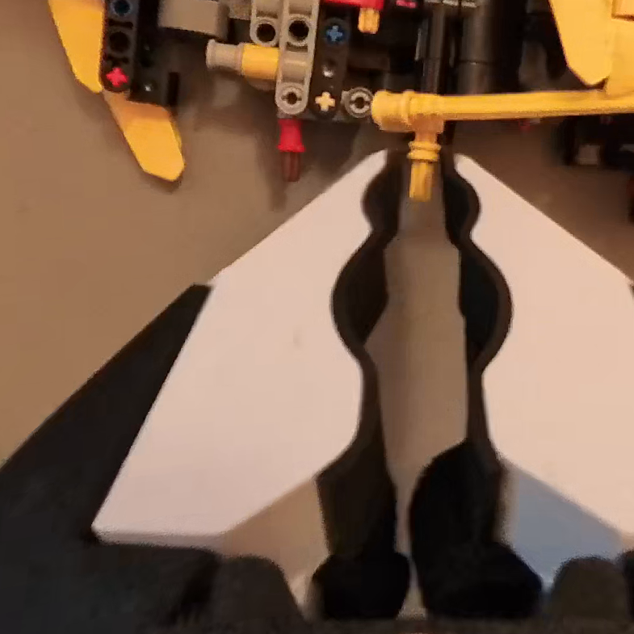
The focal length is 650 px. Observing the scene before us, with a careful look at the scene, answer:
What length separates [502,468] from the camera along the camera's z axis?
2.76 inches

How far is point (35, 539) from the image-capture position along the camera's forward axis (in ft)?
0.237

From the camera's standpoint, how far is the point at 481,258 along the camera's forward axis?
0.098 meters

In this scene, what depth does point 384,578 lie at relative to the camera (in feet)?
0.666

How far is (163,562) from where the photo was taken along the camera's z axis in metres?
0.069

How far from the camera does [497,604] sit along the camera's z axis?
195 millimetres

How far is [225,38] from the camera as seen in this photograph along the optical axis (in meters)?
0.158

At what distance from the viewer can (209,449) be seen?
7.8 cm
